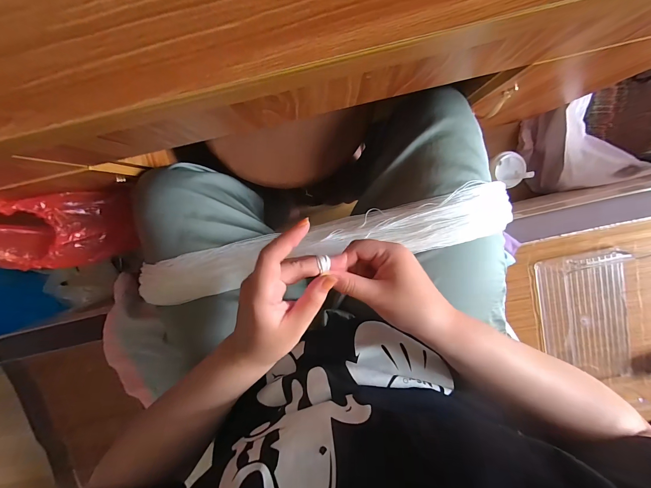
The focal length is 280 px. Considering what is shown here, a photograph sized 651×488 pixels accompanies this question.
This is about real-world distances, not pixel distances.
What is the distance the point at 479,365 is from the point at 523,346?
0.061 metres

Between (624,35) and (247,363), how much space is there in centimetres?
48.4

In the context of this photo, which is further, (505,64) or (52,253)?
(52,253)

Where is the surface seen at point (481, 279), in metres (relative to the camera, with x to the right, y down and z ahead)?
(0.196, 0.045, 0.354)

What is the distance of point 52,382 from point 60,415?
0.079m

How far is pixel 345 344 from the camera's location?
1.044 ft

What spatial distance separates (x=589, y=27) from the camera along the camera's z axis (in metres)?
0.249

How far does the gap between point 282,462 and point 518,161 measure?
2.535 ft

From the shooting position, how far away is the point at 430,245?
33.2 centimetres

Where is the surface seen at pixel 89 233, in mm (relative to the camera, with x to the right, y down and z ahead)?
(-352, -15, 420)

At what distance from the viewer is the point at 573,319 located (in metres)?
0.512

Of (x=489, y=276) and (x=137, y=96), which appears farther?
(x=489, y=276)

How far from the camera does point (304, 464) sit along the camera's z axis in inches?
8.11

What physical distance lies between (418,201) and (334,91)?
0.542ft

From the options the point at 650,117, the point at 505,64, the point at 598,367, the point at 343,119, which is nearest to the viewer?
the point at 505,64

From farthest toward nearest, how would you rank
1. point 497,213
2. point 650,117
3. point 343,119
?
point 650,117, point 343,119, point 497,213

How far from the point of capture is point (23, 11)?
0.449 ft

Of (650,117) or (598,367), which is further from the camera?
(650,117)

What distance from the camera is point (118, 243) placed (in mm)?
508

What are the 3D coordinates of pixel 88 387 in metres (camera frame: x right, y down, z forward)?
(-0.473, 0.286, 0.561)

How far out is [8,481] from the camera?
3.846 feet

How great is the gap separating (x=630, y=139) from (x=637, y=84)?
0.130 meters

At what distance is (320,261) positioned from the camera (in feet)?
0.844
